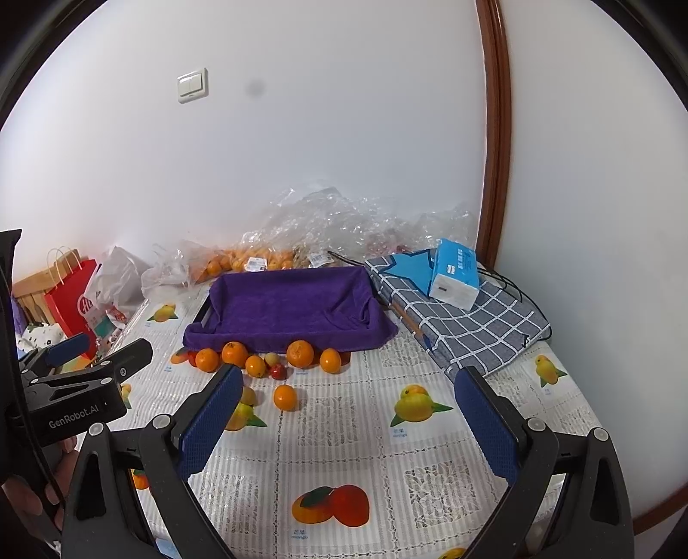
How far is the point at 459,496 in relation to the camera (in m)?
0.211

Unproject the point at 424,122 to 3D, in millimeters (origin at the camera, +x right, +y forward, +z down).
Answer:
(194, 557, -436)

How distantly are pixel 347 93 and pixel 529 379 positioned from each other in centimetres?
70.6

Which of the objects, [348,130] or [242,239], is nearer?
[348,130]

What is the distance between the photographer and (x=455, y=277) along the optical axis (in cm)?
44.4

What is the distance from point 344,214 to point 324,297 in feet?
0.803

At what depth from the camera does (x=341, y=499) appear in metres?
0.223

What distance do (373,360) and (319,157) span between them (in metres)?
0.496

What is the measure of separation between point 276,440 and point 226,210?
594 mm

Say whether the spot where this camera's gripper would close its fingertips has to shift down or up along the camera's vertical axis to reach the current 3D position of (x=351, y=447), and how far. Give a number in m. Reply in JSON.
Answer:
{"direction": "down", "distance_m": 0.147}

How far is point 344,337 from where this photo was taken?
0.402 m

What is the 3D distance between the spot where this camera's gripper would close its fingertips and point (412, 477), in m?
0.217

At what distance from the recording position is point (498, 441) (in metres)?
0.068

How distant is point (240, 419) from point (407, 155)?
2.210 feet

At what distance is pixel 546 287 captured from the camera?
0.498 meters

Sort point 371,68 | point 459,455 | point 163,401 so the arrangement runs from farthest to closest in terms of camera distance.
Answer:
point 371,68, point 163,401, point 459,455

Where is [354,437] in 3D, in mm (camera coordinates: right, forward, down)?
(6, 289, 175)

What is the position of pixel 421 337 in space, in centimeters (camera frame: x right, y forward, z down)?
(11.6, 40.8, 7.1)

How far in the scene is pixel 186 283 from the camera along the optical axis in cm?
56.5

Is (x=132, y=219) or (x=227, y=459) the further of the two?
(x=132, y=219)

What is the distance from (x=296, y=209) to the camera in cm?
64.7

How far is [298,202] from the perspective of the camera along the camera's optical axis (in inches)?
25.30

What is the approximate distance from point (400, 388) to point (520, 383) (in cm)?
19.5

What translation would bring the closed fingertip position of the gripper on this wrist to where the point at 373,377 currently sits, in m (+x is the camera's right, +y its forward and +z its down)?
(0.035, 0.241, 0.085)

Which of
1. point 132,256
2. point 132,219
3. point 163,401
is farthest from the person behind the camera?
point 132,256

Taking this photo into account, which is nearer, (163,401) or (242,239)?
(163,401)

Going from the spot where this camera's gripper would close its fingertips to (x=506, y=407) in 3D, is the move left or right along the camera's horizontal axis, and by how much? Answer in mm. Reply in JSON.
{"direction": "right", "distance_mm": 55}
